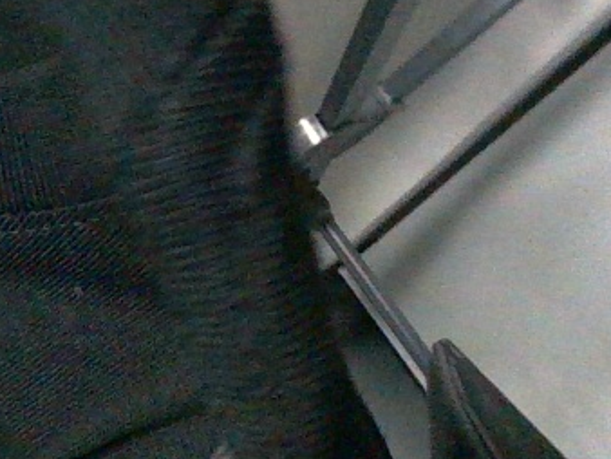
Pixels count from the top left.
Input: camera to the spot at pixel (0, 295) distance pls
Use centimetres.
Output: I'd estimate 10.9 centimetres.
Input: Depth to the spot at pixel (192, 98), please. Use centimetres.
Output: It's about 6.4 centimetres away.
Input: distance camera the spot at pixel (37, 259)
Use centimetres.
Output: 10.5 centimetres or so.
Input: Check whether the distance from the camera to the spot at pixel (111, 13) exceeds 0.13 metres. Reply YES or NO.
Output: NO
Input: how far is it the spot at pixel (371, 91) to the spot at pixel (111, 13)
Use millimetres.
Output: Just about 701 millimetres.
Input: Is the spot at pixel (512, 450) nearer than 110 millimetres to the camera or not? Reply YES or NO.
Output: YES
